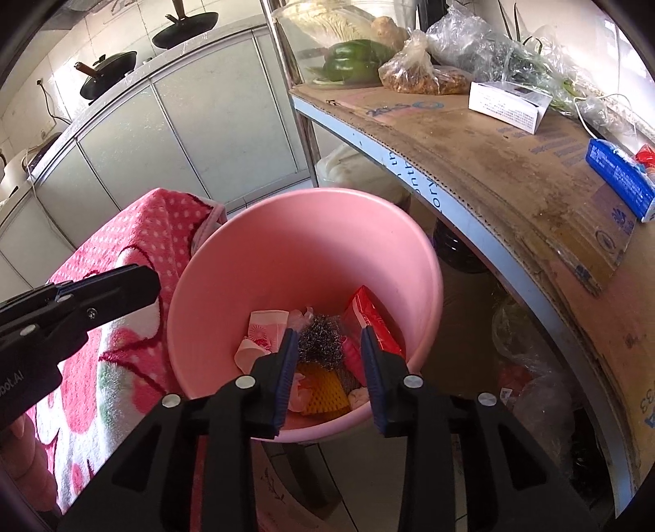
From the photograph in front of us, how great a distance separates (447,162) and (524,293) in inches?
3.48

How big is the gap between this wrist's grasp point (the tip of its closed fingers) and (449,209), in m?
0.11

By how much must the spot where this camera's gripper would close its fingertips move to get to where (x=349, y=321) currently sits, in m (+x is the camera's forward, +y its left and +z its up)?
(0.172, -0.024, -0.025)

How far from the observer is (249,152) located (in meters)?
0.89

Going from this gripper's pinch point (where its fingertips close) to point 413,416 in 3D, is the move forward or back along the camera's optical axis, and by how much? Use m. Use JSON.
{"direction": "back", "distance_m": 0.066}

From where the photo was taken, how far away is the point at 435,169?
137 millimetres

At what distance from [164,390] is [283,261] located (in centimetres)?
19.3

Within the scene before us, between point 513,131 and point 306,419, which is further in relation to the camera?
point 306,419

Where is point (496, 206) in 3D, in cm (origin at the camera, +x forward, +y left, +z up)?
(10.4, -8.5, 3.3)

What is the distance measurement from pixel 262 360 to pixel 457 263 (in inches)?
20.83

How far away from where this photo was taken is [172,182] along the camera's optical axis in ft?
2.73

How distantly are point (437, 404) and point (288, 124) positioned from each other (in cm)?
102.3

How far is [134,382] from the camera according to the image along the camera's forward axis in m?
0.12

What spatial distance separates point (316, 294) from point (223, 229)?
6.10 inches

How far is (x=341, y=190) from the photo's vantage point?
0.750 ft

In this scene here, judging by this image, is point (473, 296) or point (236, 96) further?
point (236, 96)

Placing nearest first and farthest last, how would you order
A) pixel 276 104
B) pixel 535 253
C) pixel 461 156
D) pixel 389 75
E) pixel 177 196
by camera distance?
pixel 535 253 → pixel 461 156 → pixel 389 75 → pixel 177 196 → pixel 276 104

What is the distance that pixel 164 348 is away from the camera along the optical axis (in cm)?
16.4

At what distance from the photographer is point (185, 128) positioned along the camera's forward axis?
0.71 metres

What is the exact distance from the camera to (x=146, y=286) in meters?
0.09

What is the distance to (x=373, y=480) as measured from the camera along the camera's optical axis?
0.38 meters

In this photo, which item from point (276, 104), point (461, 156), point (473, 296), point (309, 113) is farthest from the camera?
point (276, 104)

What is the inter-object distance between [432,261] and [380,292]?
0.14 m

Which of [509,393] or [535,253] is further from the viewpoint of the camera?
[509,393]

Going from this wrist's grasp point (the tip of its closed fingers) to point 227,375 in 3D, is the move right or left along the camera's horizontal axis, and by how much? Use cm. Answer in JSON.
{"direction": "left", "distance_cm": 9.8}

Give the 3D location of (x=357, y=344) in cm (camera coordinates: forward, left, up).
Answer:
(27.9, -3.3, -8.5)

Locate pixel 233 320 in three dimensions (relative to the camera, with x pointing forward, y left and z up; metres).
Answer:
(0.269, 0.109, -0.056)
